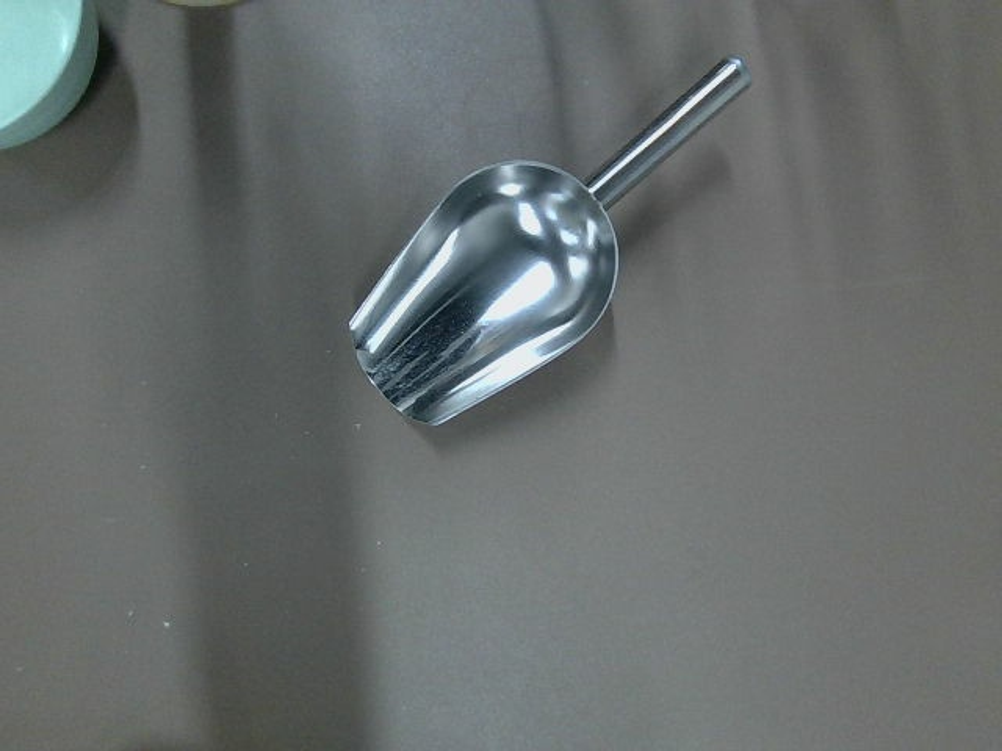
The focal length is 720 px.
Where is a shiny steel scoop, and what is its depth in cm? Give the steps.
Position in the image: (503, 280)
Edges: (385, 395), (702, 78)
Span in pixels = sqrt((702 - 385)^2 + (395 - 78)^2) = 448 px
Actual span ≈ 22.1 cm
Distance from the camera = focal length * actual span / span in pixels = 720 * 22.1 / 448 = 35.5 cm
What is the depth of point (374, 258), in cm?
38.7
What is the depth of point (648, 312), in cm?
38.9
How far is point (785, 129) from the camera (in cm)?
39.6
